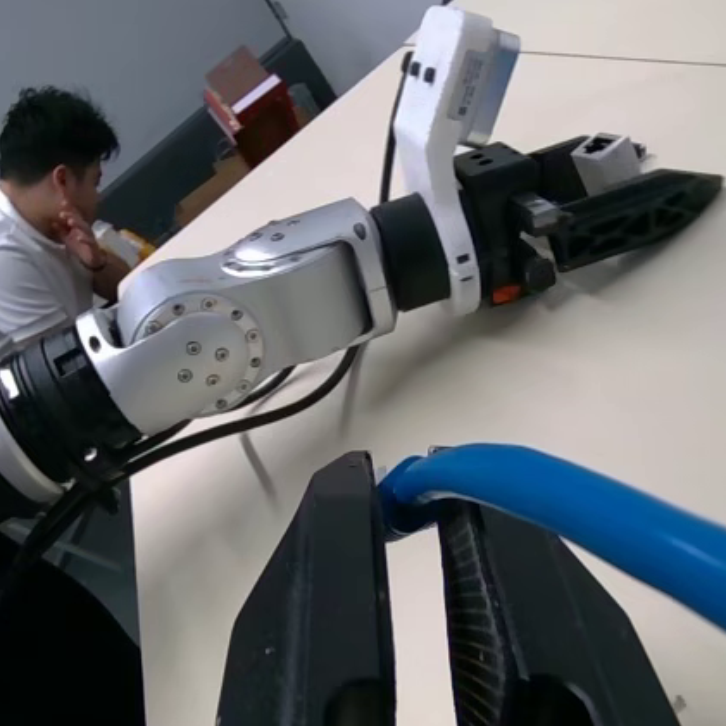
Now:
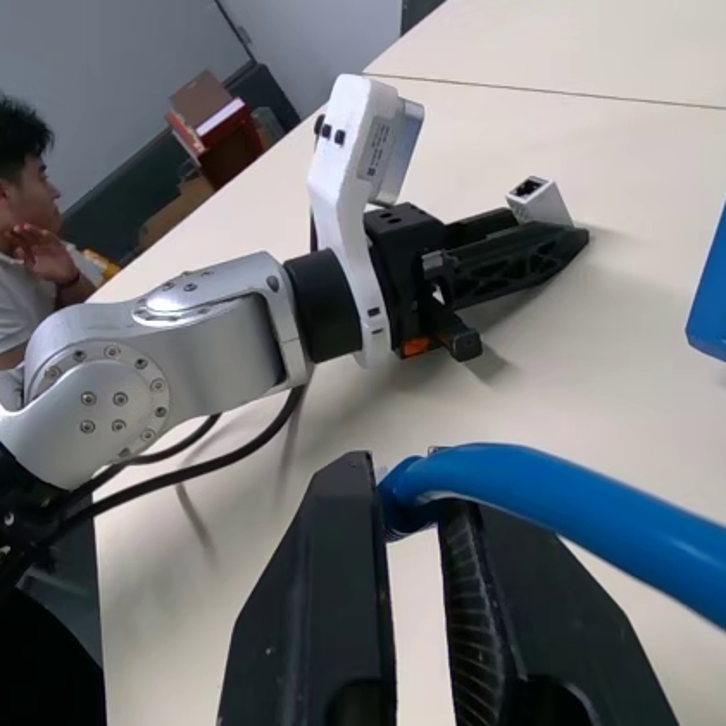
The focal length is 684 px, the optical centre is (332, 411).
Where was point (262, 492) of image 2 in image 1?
[327, 441]
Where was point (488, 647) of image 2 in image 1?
on the gripper
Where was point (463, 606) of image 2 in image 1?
on the gripper
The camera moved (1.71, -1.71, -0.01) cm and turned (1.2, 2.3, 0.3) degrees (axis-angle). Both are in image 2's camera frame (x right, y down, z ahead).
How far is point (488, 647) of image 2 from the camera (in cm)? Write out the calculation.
Same point in image 1: it moves with the camera, so can't triangulate
Estimated depth: about 6.5 cm
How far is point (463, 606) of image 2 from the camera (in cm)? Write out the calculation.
Same point in image 1: it moves with the camera, so can't triangulate
Estimated depth: about 7.4 cm
